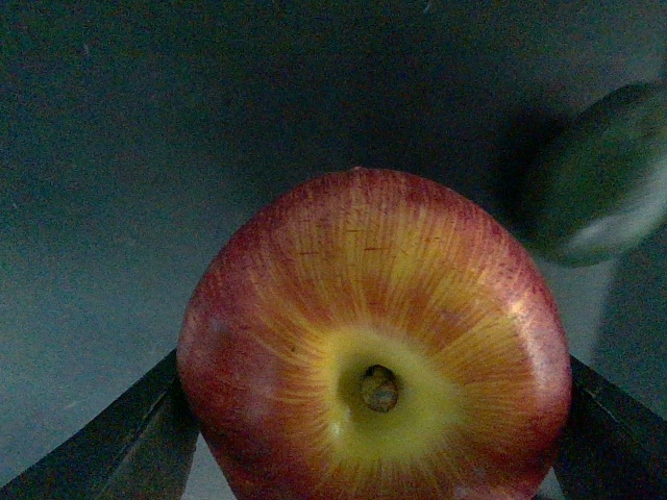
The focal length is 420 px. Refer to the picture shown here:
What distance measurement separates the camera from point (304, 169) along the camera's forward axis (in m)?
0.193

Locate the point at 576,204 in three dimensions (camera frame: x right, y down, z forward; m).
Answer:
(0.101, -0.021, 0.171)

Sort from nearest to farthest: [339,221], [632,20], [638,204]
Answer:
[339,221] → [638,204] → [632,20]

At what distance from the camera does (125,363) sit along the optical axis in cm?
19.3

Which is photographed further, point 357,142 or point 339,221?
point 357,142

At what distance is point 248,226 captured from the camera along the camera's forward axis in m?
0.071

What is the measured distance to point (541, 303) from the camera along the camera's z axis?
69 millimetres

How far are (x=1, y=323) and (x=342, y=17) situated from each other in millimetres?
210

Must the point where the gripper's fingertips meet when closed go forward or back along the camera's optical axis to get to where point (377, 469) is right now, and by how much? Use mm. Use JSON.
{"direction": "back", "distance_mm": 32}

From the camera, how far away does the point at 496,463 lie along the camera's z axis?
0.223 ft

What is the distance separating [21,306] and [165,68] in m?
0.127

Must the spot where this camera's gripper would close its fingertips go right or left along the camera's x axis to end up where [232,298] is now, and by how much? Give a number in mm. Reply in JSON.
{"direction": "left", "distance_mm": 24}

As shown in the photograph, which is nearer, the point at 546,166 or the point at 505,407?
the point at 505,407

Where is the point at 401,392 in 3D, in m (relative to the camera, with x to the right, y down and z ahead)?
(0.011, 0.023, 0.069)

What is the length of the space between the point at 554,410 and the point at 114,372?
0.621ft

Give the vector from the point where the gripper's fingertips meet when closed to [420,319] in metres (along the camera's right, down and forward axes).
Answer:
(0.006, -0.013, -0.036)

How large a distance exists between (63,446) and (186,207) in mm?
138

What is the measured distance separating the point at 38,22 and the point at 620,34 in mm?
271

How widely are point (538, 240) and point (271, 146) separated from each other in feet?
0.419

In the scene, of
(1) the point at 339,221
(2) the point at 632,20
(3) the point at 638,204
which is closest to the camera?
(1) the point at 339,221

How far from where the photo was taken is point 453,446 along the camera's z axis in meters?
0.068

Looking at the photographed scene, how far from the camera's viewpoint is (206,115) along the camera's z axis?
0.614 ft

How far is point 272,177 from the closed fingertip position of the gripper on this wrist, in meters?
0.114

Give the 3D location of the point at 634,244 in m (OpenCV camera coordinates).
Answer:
(0.127, -0.005, 0.174)

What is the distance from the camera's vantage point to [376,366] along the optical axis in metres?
0.071

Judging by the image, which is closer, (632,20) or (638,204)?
(638,204)

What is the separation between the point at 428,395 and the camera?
0.068 meters
